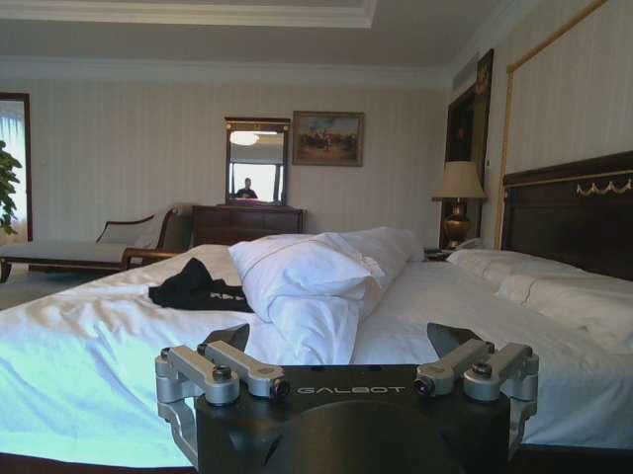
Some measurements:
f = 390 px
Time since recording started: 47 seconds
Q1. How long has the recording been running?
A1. 47 seconds

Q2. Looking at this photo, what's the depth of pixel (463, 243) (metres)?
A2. ~2.93 meters

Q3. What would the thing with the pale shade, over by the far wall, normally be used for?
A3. It is a lamp, used to light up the room.

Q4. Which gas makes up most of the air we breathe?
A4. Nitrogen

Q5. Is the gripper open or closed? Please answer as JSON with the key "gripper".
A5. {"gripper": "open"}

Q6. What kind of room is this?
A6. It looks like a bedroom, possibly in a hotel, with a large bed and dark wooden furniture.

